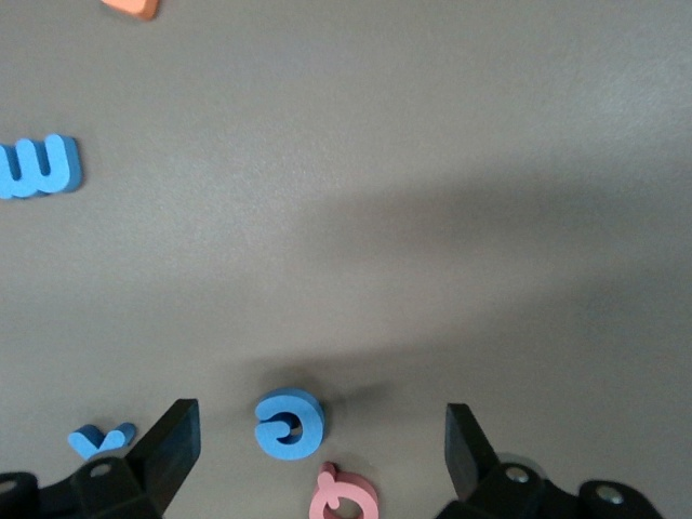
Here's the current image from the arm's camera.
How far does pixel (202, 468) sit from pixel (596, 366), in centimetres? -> about 17.5 cm
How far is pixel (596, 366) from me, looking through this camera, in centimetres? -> about 16.9 cm
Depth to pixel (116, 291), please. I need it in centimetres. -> about 17.9 cm
